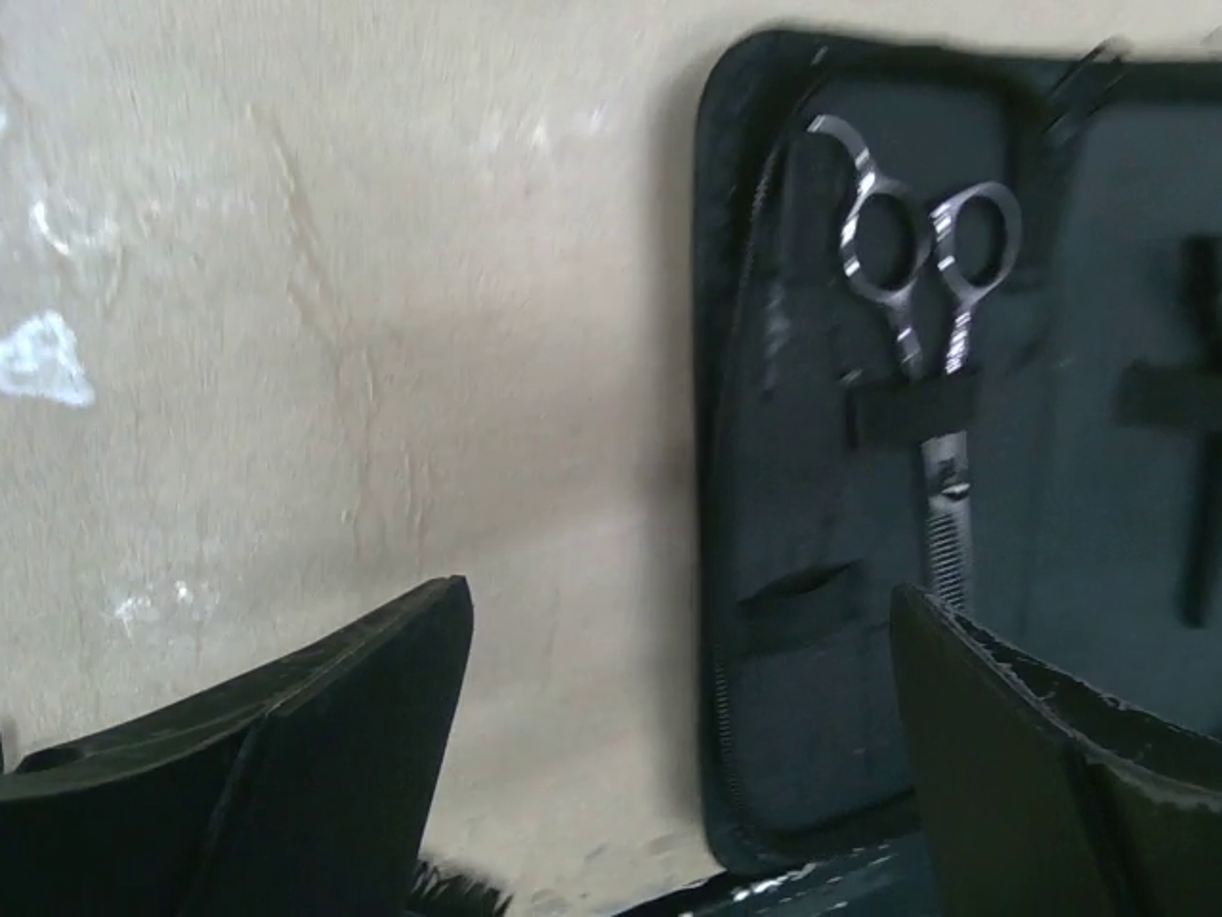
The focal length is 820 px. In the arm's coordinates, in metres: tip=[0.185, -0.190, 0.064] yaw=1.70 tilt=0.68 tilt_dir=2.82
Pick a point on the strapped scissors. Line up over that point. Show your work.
Strapped scissors: pixel (948, 478)
Spot straight below the gripper: (609, 513)
Offset right in the image ≈ 0.090 m
Offset up in the image ≈ 0.003 m
Image right, in the arm's axes = (cos(yaw), sin(yaw)) = (cos(1.70), sin(1.70)) = (-0.129, 0.992)
Image up, in the arm's axes = (-sin(yaw), cos(yaw)) = (-0.992, -0.129)
Move = offset right × image right + offset up × image up = 0.090 × (-0.129, 0.992) + 0.003 × (-0.992, -0.129) = (-0.015, 0.089) m
Target = tip + move = (0.185, -0.190) + (-0.015, 0.089) = (0.170, -0.101) m
Distance to move = √((-0.015)² + 0.089²) = 0.090 m
Already lined up (within 0.02 m)? 0.090 ≥ 0.02, so no
